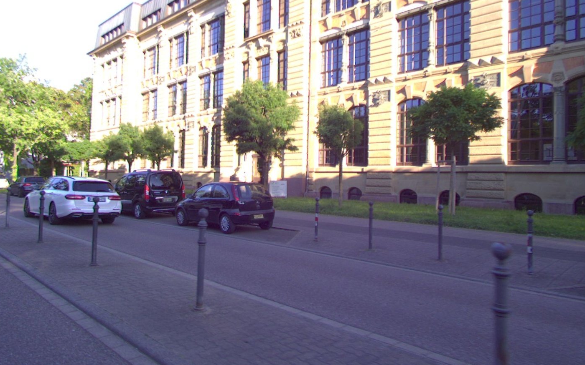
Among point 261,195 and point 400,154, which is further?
point 400,154

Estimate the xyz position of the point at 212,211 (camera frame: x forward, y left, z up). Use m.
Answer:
(12.13, 2.34, -0.81)

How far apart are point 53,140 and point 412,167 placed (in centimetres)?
3294

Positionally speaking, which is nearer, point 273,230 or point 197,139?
point 273,230

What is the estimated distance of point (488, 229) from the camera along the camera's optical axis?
41.7 ft

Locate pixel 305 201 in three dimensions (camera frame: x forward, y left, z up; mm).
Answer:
(22171, -694, -979)

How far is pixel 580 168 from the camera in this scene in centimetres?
1672

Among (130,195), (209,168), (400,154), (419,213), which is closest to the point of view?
(130,195)

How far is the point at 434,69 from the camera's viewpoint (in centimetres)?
2098

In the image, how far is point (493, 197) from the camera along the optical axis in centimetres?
1890

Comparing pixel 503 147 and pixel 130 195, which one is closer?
pixel 130 195

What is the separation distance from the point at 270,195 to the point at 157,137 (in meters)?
19.4

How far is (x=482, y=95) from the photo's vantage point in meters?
14.4

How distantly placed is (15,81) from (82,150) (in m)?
9.84

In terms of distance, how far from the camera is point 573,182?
55.6ft

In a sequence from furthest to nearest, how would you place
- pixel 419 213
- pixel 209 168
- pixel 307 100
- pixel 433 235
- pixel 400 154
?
pixel 209 168 > pixel 307 100 > pixel 400 154 > pixel 419 213 > pixel 433 235

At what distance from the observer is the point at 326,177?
25.9 metres

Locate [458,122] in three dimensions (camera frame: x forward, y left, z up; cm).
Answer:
(1404, -556, 198)

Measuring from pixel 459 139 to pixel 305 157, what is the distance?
1333 centimetres

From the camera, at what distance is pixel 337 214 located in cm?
1683

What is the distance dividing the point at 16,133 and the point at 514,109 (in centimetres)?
3761

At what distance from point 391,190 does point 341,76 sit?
7.61m

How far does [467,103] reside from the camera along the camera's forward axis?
1400 cm
